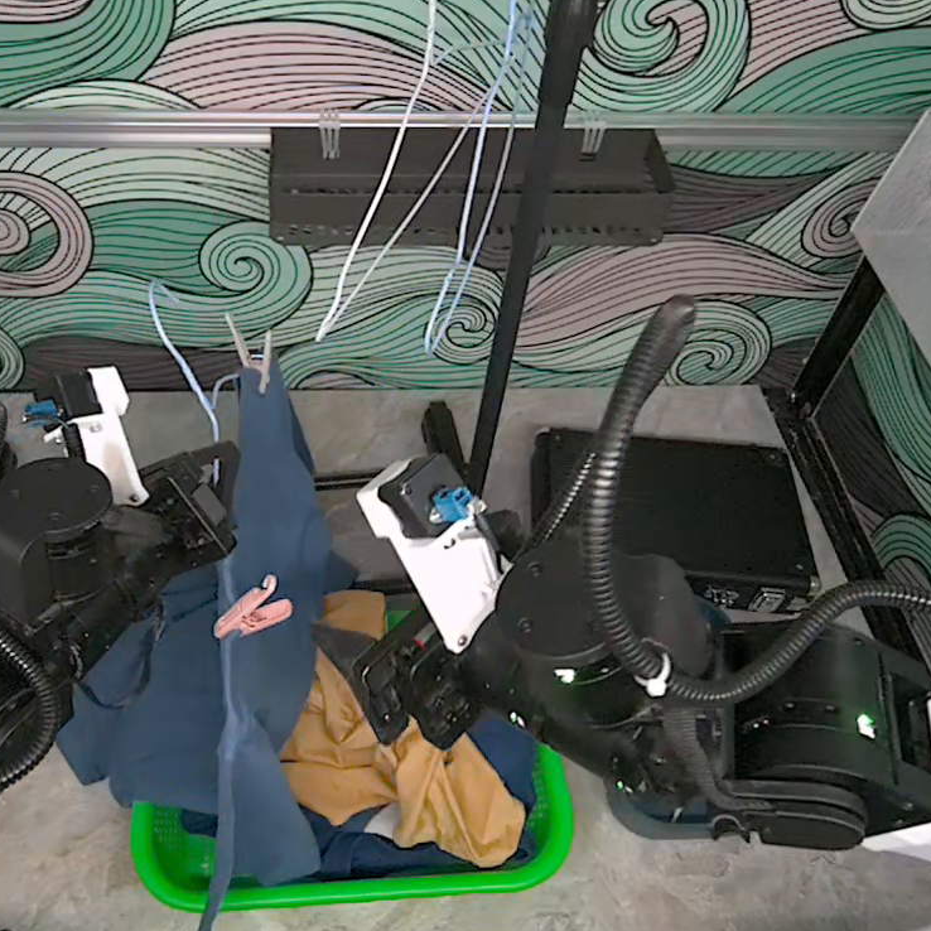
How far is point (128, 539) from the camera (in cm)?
54.3
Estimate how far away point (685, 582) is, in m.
0.339
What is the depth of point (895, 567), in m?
1.100
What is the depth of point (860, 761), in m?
0.341
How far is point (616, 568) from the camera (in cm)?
35.0
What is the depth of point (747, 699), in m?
0.381
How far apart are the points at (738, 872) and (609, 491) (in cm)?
71.7
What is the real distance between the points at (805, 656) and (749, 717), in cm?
3.3
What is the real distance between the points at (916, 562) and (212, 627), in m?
0.876
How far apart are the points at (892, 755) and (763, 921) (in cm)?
57.8
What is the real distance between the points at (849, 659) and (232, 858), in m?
0.417
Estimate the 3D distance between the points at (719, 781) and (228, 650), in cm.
31.6
